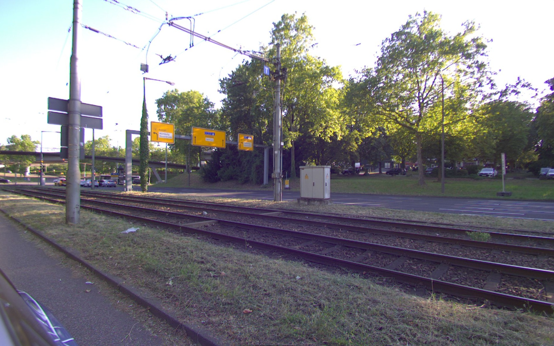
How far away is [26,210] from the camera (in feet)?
38.8

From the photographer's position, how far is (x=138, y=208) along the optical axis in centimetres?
1451

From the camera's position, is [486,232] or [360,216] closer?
[486,232]

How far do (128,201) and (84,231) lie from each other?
41.8ft

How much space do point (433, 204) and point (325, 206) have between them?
8266 mm

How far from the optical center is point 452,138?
30.5 metres

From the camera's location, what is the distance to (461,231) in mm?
7790

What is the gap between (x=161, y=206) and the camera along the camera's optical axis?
52.1 feet

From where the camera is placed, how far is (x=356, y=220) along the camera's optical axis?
32.2ft

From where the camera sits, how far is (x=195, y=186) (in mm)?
51721

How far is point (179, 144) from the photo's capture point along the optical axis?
65.3 m

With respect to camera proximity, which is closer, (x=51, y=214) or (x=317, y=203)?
(x=51, y=214)

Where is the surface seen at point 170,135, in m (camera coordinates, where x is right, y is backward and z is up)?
(-10.63, -29.94, 3.65)

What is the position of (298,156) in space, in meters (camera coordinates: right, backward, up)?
(4.04, -44.84, 2.40)

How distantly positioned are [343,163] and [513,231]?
34342mm

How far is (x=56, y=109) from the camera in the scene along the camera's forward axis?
818cm

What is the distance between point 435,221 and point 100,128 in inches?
429

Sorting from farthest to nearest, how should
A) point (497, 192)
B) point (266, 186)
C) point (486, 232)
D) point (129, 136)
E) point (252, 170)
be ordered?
1. point (252, 170)
2. point (266, 186)
3. point (129, 136)
4. point (497, 192)
5. point (486, 232)

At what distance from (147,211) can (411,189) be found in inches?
965

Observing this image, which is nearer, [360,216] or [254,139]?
[360,216]

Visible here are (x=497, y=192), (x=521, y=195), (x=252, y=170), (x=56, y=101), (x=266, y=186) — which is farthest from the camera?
(x=252, y=170)

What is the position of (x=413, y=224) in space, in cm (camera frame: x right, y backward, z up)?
(449, -916, -164)

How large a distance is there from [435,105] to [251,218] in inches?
888
